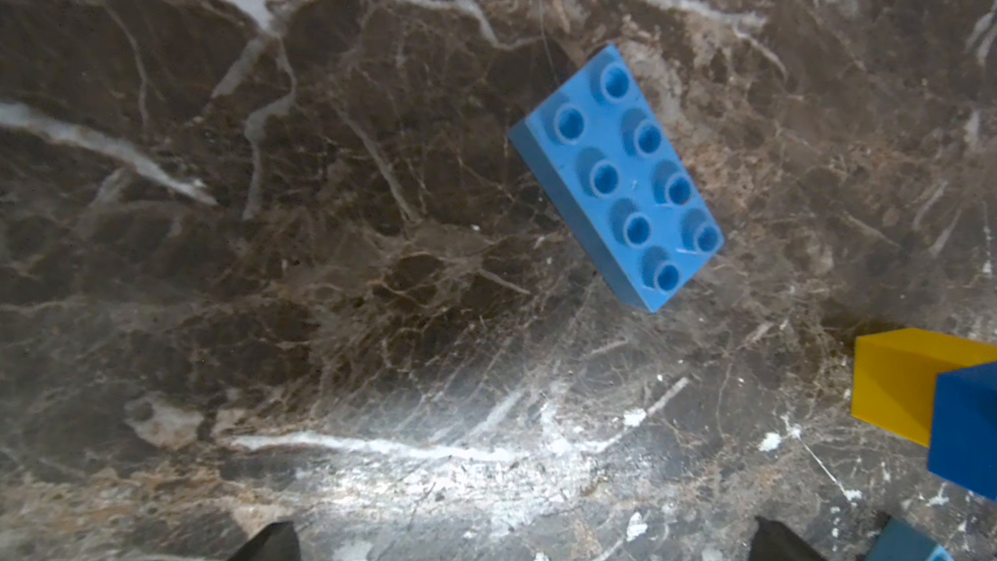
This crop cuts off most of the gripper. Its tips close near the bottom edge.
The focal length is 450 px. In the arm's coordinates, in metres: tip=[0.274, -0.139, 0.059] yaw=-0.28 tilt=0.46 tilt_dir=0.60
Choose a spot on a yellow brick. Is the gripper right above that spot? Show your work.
Yellow brick: pixel (900, 361)
Going straight down, the gripper lands at: (475, 445)
Gap right in the picture ≈ 0.156 m
Gap up in the picture ≈ 0.017 m
Picture right, in the arm's axes = (cos(yaw), sin(yaw)) = (cos(-0.28), sin(-0.28)) = (0.961, -0.276)
Picture up, in the arm's axes = (-sin(yaw), cos(yaw)) = (0.276, 0.961)
Move = gap right · picture right + gap up · picture up = 0.156 · (0.961, -0.276) + 0.017 · (0.276, 0.961) = (0.155, -0.027) m
Target = tip + move = (0.274, -0.139) + (0.155, -0.027) = (0.429, -0.166) m
Distance to move = √(0.155² + (-0.027)²) = 0.157 m
Lined up (within 0.02 m)? 0.157 ≥ 0.02, so no
